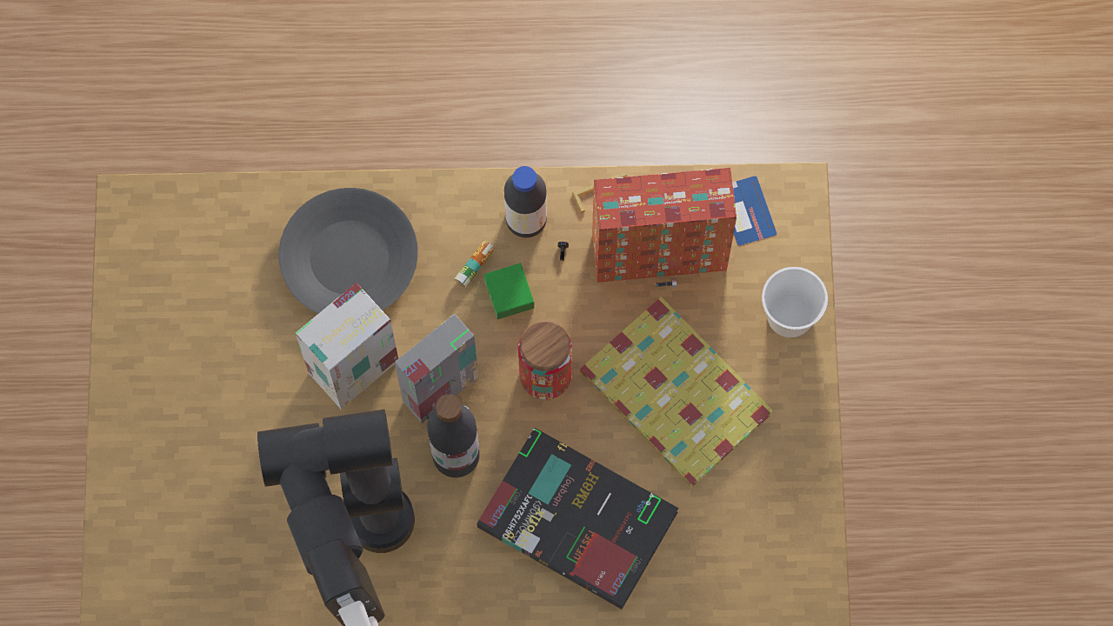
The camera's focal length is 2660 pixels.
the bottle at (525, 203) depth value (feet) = 11.0
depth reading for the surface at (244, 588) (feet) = 10.9
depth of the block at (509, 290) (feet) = 11.2
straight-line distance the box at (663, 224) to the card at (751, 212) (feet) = 0.8
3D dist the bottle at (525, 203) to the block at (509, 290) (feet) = 0.4
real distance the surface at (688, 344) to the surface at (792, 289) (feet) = 0.5
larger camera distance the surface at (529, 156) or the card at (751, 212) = surface at (529, 156)
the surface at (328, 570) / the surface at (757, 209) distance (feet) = 2.9
